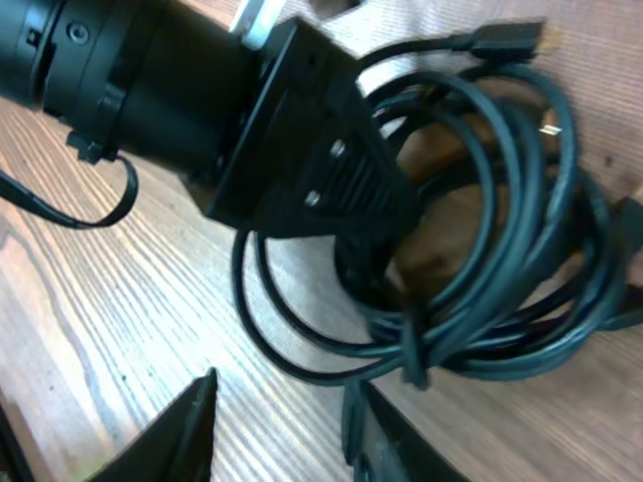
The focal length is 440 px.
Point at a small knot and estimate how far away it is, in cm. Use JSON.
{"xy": [415, 375], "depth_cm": 15.2}
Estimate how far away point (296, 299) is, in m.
0.241
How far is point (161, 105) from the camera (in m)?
0.134
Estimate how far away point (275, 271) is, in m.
0.252
